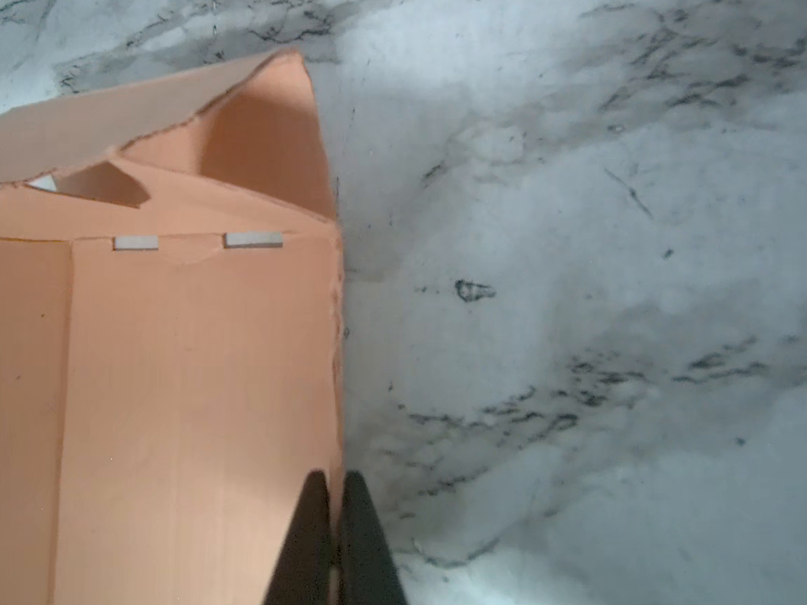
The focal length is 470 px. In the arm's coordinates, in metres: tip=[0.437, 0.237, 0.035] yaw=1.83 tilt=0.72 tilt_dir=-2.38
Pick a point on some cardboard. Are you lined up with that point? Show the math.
Cardboard: at (12, 428)
Where the gripper would land if lowered straight down: (379, 470)
Error right in the picture ≈ -0.100 m
Error up in the picture ≈ 0.006 m
Picture right, in the arm's axes = (cos(yaw), sin(yaw)) = (cos(1.83), sin(1.83)) = (-0.256, 0.967)
Picture up, in the arm's axes = (-sin(yaw), cos(yaw)) = (-0.967, -0.256)
Move = error right × picture right + error up × picture up = -0.100 × (-0.256, 0.967) + 0.006 × (-0.967, -0.256) = (0.020, -0.098) m
Goal = tip + move = (0.437, 0.237) + (0.020, -0.098) = (0.457, 0.139) m
Length of the move = √(0.020² + (-0.098)²) = 0.100 m
Lined up (within 0.02 m)? 0.100 ≥ 0.02, so no
